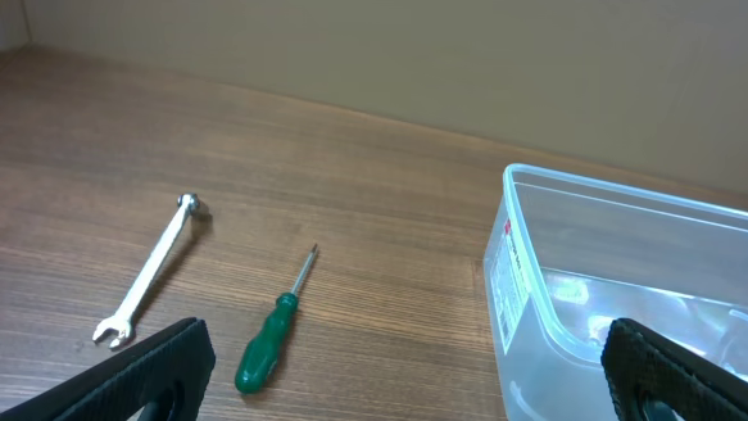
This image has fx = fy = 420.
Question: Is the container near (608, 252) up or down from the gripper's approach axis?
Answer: down

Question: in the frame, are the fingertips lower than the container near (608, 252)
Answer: yes

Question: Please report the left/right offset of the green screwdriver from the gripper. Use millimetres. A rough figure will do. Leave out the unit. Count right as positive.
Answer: -89

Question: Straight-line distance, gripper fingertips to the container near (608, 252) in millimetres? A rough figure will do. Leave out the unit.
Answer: 336

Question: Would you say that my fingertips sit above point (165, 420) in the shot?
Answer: yes

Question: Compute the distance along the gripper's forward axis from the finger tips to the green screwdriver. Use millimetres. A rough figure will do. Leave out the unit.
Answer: 106

